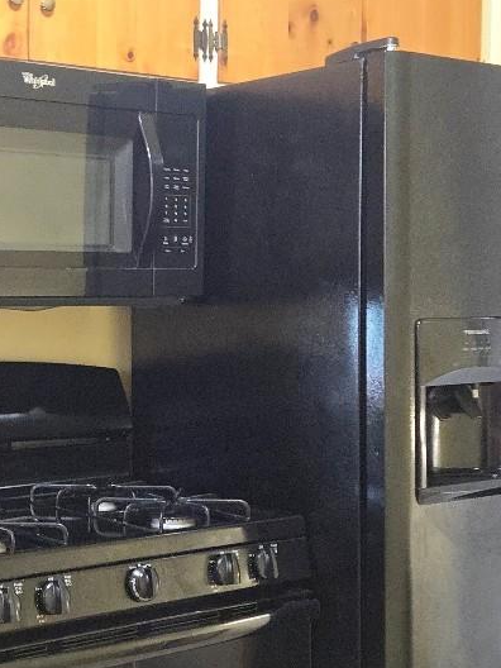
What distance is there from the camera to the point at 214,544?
1828 mm

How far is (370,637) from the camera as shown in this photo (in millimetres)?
1865

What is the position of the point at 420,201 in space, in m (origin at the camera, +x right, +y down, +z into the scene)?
(0.25, -0.19, 1.85)

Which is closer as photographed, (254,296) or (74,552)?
(74,552)

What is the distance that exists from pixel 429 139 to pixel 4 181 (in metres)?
0.64

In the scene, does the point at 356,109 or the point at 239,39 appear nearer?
the point at 356,109

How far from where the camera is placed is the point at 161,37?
216cm

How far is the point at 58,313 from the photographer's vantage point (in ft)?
7.61

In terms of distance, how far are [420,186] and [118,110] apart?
500 mm

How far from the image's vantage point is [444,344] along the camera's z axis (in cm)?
187

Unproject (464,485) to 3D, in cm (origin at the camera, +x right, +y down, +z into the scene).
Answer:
(32, 23, 192)

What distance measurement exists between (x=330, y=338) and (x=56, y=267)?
1.44 ft

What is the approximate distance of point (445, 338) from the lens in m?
1.87

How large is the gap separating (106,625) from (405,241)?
0.68 meters

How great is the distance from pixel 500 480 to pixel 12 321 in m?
0.89

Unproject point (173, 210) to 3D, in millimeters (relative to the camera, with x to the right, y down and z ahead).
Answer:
(-124, -199, 2061)

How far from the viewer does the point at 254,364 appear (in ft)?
6.73

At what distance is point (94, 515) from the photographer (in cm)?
191

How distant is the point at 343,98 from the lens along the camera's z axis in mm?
1884

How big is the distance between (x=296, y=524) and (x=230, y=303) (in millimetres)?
390
